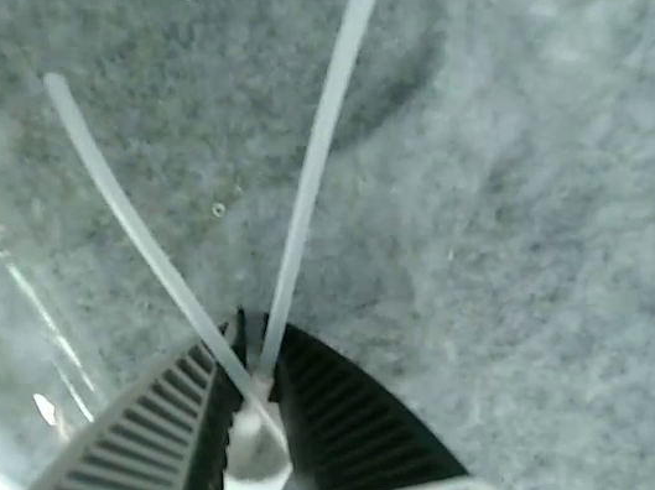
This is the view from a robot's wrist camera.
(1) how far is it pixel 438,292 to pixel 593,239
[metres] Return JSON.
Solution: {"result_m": 0.037}
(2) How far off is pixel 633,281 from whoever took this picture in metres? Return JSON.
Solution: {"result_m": 0.136}
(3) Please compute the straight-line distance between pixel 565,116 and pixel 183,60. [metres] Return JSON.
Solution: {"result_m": 0.083}
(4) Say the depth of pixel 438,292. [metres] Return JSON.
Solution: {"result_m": 0.134}
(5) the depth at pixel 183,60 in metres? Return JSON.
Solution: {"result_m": 0.122}
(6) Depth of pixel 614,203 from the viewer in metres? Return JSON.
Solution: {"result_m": 0.130}
